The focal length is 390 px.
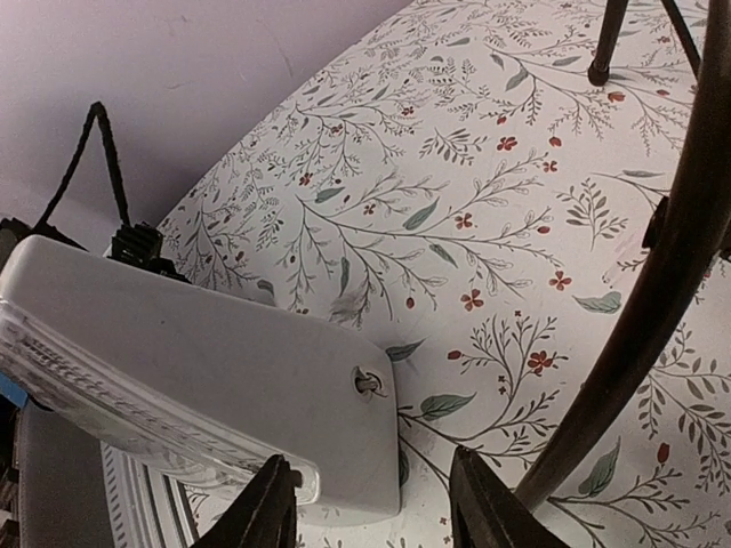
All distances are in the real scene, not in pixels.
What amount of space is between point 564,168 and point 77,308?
283 millimetres

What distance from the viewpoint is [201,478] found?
144 mm

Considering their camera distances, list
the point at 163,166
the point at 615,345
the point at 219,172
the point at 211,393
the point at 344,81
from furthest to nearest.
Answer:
the point at 163,166, the point at 219,172, the point at 344,81, the point at 211,393, the point at 615,345

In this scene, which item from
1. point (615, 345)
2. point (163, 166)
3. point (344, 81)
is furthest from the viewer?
point (163, 166)

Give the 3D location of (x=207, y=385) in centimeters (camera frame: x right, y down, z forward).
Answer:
(-5.5, 3.9, 12.4)

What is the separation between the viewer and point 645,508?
0.12 metres

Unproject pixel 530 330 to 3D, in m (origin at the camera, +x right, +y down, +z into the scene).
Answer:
(0.091, 0.033, 0.202)

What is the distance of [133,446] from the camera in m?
0.12

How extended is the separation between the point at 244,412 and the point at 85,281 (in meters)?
0.07

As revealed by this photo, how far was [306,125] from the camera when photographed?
465 millimetres

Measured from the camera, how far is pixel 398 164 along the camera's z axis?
33.2 cm

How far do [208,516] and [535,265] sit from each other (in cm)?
29.1

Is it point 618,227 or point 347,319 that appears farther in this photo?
point 347,319

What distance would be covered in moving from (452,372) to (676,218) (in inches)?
6.83

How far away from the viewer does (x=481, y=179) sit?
27.6 cm

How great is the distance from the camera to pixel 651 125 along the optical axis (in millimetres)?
219

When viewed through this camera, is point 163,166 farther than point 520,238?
Yes

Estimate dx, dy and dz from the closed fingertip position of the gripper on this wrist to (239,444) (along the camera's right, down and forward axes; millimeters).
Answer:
(-47, 10, 33)

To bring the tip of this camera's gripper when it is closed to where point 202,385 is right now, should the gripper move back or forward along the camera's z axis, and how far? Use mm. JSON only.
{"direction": "forward", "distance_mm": 29}

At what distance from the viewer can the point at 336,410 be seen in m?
0.17

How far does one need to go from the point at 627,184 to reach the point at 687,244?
202 millimetres

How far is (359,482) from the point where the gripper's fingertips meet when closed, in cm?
8.6

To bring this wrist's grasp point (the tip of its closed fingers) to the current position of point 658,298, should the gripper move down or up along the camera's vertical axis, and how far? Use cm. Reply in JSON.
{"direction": "up", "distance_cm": 4.7}

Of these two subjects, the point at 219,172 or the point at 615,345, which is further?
the point at 219,172

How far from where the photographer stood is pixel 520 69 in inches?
12.66

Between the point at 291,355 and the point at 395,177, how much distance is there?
205 millimetres

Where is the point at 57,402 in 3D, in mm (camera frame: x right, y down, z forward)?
(-109, 46, 101)
